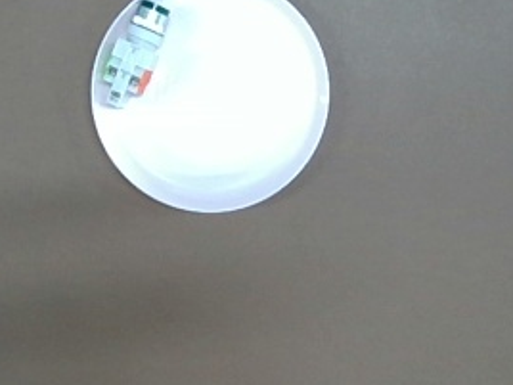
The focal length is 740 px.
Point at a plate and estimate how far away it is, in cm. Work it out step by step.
Position in the image: (226, 121)
Edge pixels: (90, 91), (328, 91)
Apparent span = 328 - 90 = 238 px
Real span ≈ 18.4 cm
Depth = focal length × real span / apparent span = 740 × 18.4 / 238 = 57.2 cm
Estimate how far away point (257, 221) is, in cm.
60.2
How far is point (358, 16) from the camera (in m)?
0.581
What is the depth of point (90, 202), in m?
0.605
